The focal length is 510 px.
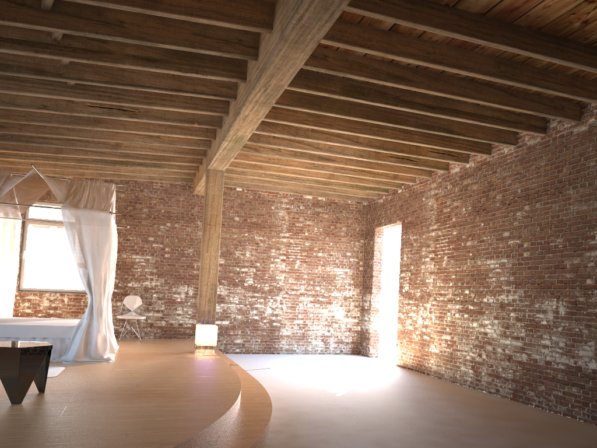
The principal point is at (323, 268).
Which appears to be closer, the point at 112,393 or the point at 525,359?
the point at 112,393

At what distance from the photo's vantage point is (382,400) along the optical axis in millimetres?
6894

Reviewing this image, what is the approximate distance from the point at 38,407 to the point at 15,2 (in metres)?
3.45

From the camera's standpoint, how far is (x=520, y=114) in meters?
6.90

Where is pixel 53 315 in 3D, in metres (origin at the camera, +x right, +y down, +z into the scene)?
(-5.36, 0.94, 10.19)

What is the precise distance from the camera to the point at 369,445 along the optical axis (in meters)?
4.74

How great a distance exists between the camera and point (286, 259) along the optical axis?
467 inches

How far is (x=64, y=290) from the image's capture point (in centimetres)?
1034

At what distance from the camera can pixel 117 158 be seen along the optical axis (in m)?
9.01

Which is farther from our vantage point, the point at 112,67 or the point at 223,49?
the point at 112,67

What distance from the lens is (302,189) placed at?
37.5ft

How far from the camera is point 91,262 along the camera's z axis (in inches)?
285

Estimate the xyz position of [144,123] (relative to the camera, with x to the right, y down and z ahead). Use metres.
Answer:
(-2.62, -2.11, 7.50)

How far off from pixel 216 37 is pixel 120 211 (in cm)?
664

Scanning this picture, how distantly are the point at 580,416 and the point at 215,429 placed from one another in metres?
4.50

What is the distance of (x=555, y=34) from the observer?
4.85m

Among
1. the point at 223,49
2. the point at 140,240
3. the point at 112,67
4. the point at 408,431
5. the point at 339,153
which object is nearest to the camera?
the point at 223,49

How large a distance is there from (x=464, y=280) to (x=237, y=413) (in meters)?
4.86

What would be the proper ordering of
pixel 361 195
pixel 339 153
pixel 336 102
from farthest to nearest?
1. pixel 361 195
2. pixel 339 153
3. pixel 336 102

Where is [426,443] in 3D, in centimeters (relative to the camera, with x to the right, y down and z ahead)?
(99, 167, 492)

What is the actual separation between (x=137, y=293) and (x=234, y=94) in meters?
5.96

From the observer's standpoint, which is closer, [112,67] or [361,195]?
[112,67]

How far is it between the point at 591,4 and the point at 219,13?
10.4ft
